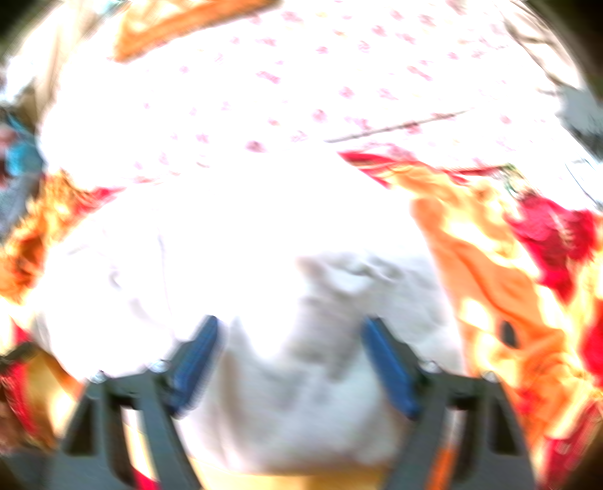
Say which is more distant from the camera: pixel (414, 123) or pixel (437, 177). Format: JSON {"result": "pixel (414, 123)"}
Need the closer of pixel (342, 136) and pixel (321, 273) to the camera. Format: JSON {"result": "pixel (321, 273)"}
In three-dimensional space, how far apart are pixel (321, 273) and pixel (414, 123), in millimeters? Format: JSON {"result_mm": 317}
